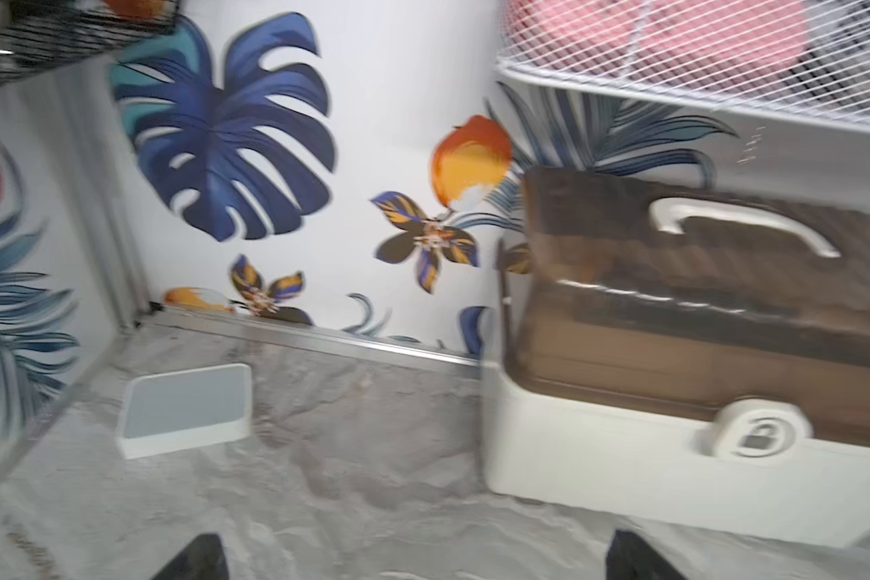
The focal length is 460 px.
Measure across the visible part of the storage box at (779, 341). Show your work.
Actual span ≈ 25.2 cm
Opposite edges: (749, 532), (801, 203)
Span in pixels = √((801 − 749)² + (532 − 203)²) = 333 px
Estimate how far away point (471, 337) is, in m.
0.542
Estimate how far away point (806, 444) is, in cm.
29.0
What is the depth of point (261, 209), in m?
0.493
